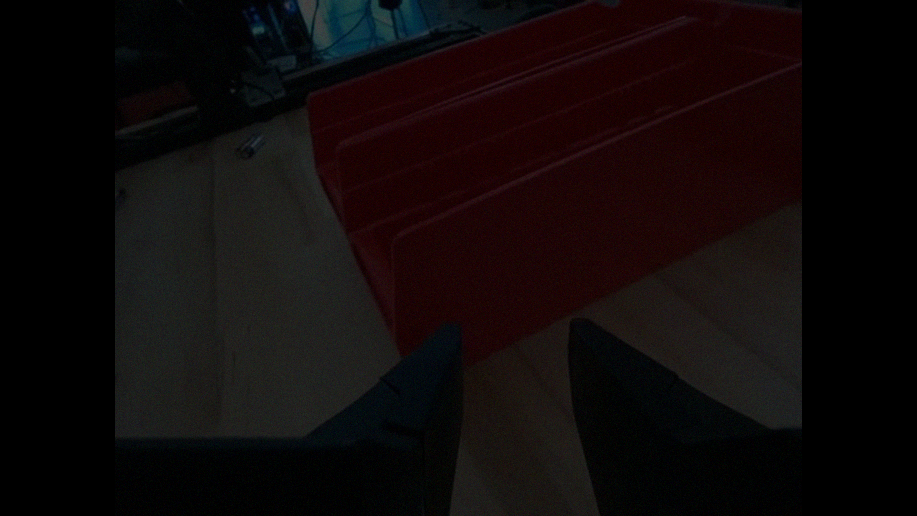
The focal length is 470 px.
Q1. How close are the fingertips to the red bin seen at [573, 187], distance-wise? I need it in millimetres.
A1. around 111 millimetres

